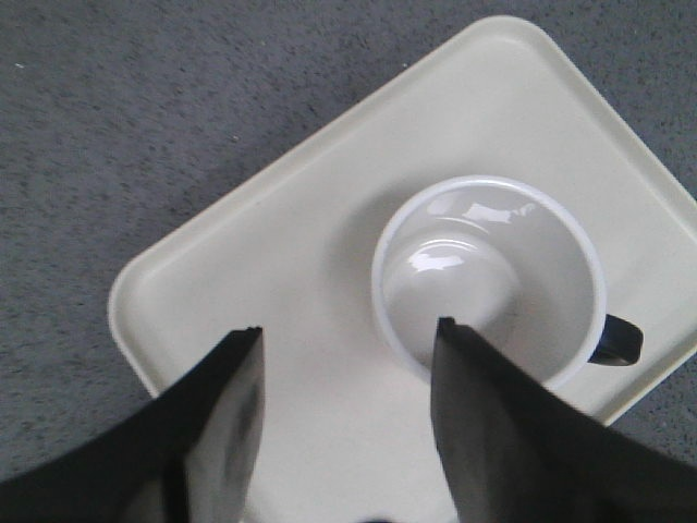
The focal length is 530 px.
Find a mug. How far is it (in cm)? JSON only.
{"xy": [482, 251], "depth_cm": 31.0}
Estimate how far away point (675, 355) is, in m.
0.294
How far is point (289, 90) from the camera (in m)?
0.331
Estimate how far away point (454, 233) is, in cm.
31.0
